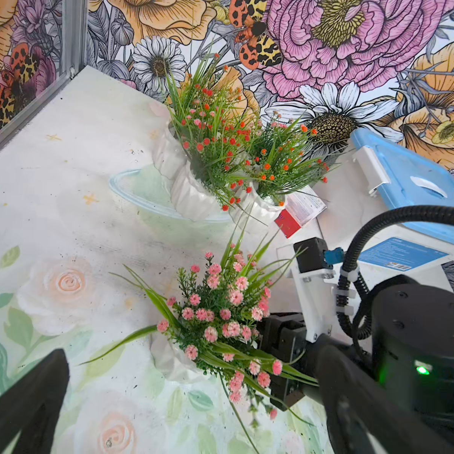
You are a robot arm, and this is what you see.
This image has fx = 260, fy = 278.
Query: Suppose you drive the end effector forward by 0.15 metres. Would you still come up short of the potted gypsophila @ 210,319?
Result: No
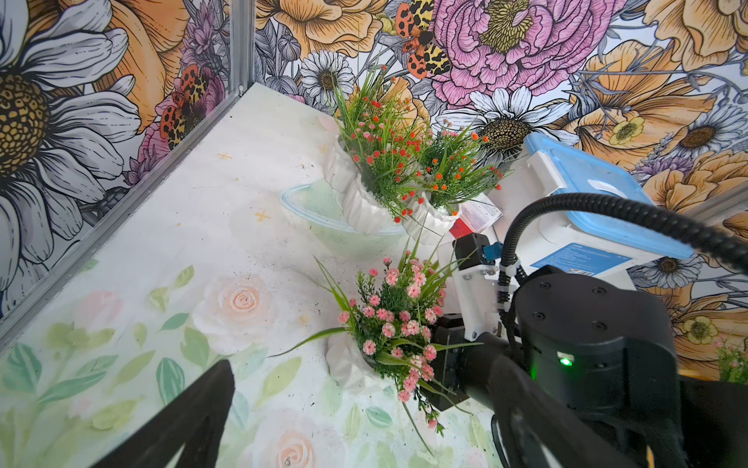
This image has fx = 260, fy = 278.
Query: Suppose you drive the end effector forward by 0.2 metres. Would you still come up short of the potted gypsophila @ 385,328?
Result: No
